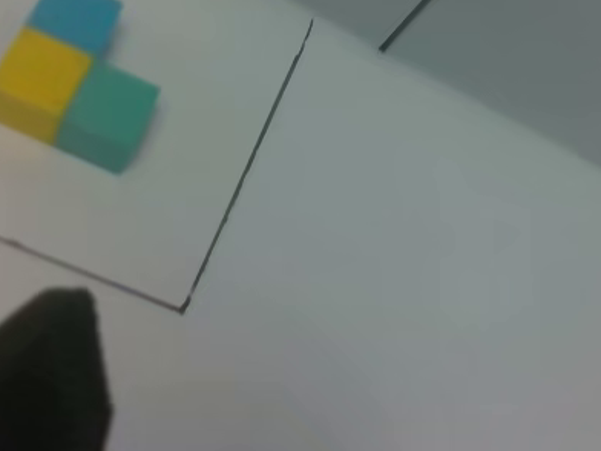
Determine the left-right offset of the template at pixel (62, 77) from the fingertips. Use a full sentence.
Answer:
Relative to the jaws, the side-to-side position of the template at pixel (62, 77) is 17.0 centimeters left.
How far ahead of the fingertips, along the approach axis, is the template at pixel (62, 77)? Use a full sentence.
Answer:
Projected onto the approach axis, the distance from the fingertips to the template at pixel (62, 77) comes to 35.7 centimeters.
